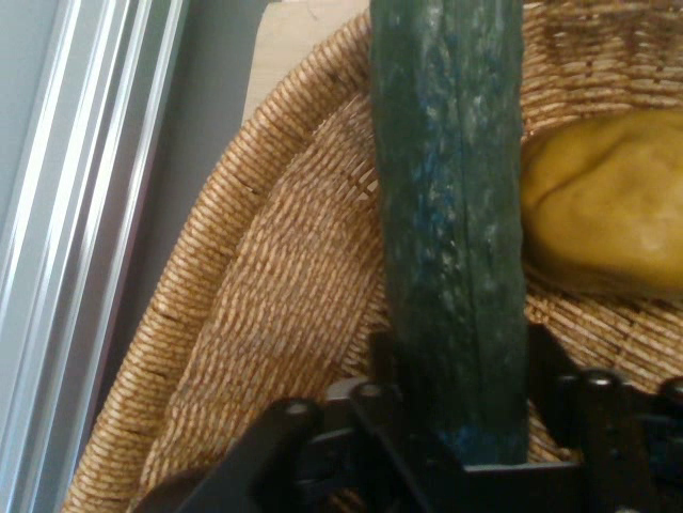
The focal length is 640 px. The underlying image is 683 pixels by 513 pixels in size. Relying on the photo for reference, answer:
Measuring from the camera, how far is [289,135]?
0.696 ft

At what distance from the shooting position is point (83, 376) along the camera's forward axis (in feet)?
1.44

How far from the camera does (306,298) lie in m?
0.25

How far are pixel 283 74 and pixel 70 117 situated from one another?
19.8cm

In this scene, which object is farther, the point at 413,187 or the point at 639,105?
the point at 639,105

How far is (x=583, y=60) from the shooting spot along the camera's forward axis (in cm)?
21.6

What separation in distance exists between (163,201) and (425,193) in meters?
0.34

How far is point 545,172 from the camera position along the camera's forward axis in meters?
0.18

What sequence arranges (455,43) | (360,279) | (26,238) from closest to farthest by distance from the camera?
(455,43) < (360,279) < (26,238)

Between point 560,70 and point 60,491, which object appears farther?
point 60,491

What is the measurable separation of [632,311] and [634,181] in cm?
6.2

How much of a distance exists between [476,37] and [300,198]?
9.7 cm

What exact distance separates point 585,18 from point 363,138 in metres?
0.08

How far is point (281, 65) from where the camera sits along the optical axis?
0.973ft

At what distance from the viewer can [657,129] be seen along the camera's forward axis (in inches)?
6.75

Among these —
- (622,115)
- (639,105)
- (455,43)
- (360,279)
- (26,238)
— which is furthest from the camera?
(26,238)

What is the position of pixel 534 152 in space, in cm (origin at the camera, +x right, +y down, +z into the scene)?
(5.6, -3.0, 18.9)

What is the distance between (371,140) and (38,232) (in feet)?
0.93

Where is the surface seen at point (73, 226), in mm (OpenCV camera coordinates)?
(-175, -19, 423)

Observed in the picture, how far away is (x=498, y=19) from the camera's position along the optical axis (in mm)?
155

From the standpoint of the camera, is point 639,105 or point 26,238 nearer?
point 639,105

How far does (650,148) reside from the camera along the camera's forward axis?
170mm

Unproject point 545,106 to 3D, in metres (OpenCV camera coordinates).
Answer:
(0.072, -0.053, 0.229)
